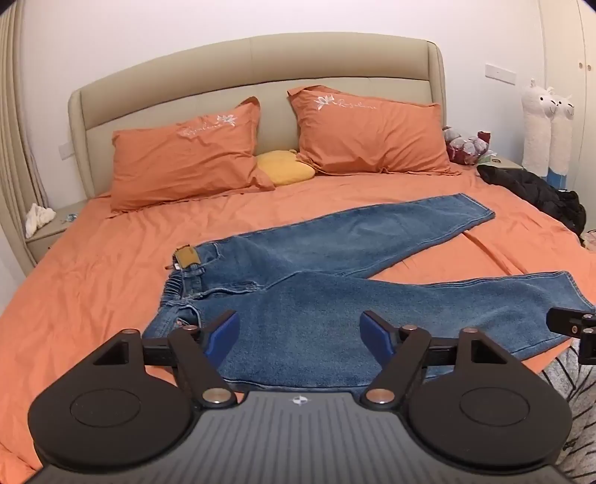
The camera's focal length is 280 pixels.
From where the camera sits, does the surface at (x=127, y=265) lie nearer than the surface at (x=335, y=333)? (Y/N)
N
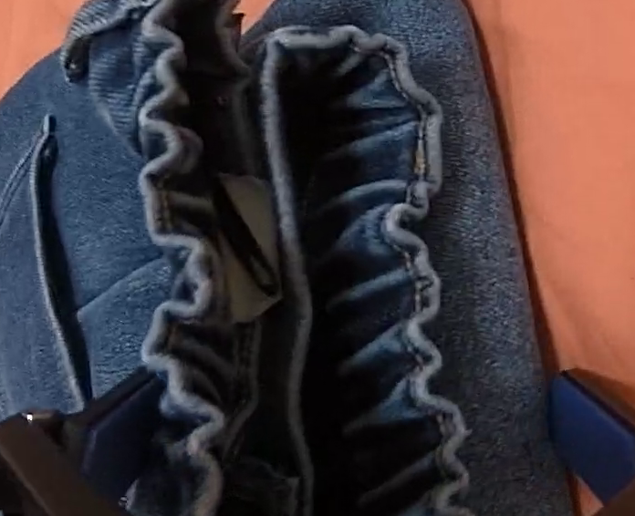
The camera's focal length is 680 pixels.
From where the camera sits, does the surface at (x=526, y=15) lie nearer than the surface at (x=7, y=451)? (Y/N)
N
